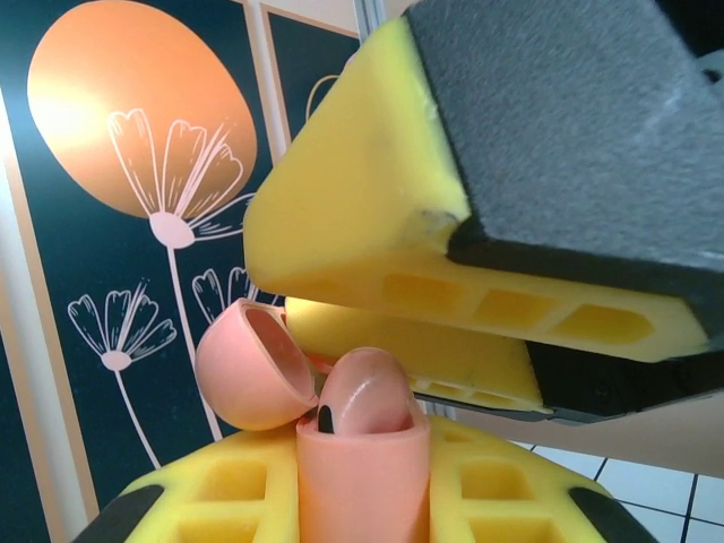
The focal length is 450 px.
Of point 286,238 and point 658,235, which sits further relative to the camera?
point 286,238

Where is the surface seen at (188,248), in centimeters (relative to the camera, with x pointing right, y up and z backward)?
(-21.1, 3.2, -54.9)

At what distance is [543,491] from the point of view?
0.217 ft

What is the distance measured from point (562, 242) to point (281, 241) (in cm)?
3.7

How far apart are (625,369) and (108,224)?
20.35 inches

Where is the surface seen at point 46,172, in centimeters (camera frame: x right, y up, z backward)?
(-31.6, 10.2, -44.7)

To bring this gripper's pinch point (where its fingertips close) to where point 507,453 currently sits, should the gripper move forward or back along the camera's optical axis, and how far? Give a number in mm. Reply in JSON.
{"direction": "back", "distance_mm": 19}

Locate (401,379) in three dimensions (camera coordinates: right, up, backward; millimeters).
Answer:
(7, -19, -80)

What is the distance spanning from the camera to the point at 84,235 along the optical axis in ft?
1.53

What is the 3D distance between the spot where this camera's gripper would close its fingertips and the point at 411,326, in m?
0.03

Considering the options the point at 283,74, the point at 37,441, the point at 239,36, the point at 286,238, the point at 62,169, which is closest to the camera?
the point at 286,238

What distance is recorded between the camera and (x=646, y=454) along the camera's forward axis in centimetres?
62.0

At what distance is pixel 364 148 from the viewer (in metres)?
0.05

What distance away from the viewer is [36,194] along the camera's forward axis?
439mm

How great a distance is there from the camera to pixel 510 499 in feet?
0.23

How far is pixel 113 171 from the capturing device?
49.2cm

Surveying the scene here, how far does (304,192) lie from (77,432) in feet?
1.65

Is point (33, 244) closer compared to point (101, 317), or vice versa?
point (33, 244)

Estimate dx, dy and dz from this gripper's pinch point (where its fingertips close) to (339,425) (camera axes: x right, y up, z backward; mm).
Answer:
(-5, 10, 23)

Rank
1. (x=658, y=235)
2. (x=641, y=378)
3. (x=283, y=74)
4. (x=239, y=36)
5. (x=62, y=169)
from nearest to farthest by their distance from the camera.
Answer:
(x=658, y=235) → (x=641, y=378) → (x=62, y=169) → (x=239, y=36) → (x=283, y=74)

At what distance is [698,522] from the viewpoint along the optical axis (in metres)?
0.47

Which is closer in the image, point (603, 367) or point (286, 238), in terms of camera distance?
point (286, 238)

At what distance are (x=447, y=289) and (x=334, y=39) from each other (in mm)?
827

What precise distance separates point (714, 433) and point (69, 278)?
0.81m

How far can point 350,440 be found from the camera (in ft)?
0.22

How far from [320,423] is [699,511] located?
23.85 inches

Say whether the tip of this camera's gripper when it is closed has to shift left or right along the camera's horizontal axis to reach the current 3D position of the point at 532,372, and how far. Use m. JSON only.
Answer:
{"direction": "right", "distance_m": 0.036}
